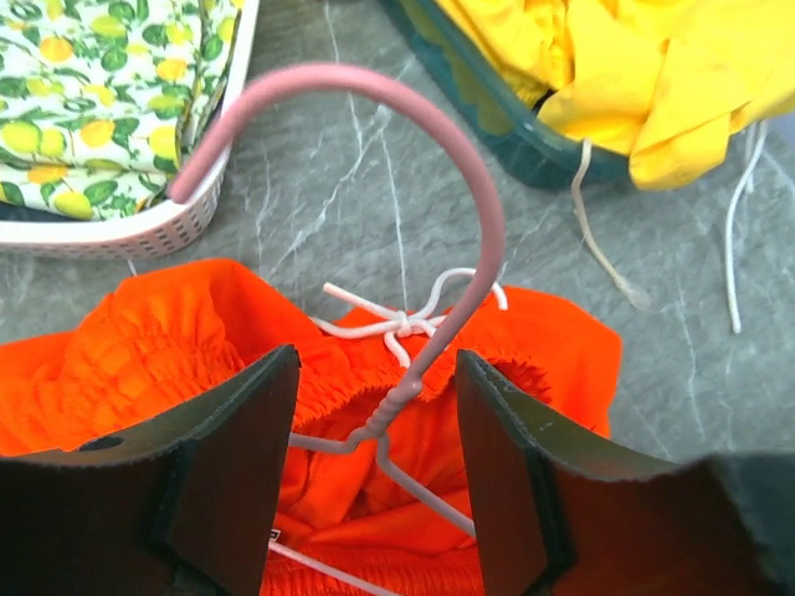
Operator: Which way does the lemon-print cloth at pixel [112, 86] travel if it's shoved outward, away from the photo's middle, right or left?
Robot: Left
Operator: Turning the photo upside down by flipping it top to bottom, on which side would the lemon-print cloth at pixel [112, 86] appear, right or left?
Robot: Left
